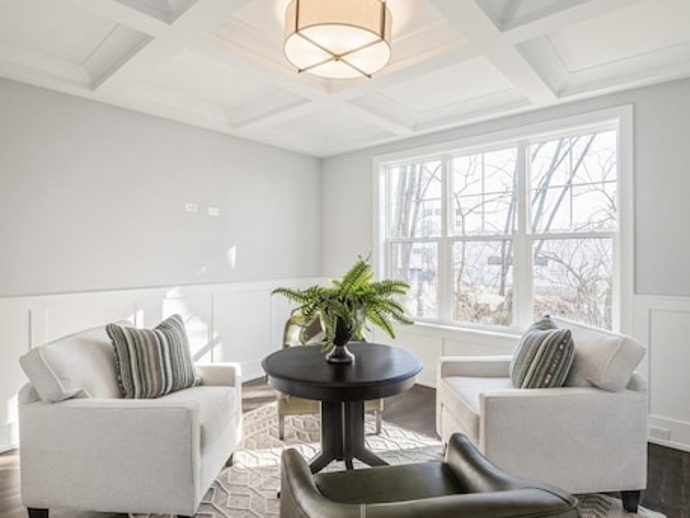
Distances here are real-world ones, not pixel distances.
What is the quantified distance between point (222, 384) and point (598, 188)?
10.2ft

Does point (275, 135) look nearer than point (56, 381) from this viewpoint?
No

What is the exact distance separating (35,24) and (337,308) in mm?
2383

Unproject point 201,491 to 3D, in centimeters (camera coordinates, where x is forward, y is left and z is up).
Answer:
(203, 66, -107)

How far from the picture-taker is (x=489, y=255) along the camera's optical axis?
4.04 metres

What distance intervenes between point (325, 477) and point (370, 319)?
936 millimetres

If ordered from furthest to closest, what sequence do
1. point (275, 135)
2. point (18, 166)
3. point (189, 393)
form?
point (275, 135)
point (18, 166)
point (189, 393)

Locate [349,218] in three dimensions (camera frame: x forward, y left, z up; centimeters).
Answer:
(502, -5, 47)

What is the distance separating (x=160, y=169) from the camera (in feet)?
12.5

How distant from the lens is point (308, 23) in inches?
80.3

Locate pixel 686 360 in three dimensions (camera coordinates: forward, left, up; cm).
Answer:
(294, -225, -67)

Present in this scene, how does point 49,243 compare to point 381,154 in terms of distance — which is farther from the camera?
point 381,154

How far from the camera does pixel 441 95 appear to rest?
12.0ft

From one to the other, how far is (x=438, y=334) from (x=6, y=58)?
3.94 m

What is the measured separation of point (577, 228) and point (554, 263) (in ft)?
1.08

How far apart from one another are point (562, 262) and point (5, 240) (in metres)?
4.15

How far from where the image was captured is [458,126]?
403cm

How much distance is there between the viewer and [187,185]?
4002mm

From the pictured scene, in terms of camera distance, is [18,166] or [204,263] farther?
[204,263]

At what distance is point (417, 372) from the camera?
7.68ft

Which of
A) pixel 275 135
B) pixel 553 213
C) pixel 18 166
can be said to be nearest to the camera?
pixel 18 166

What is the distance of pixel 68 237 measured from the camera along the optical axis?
3.25 metres

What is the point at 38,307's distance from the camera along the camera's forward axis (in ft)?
10.0
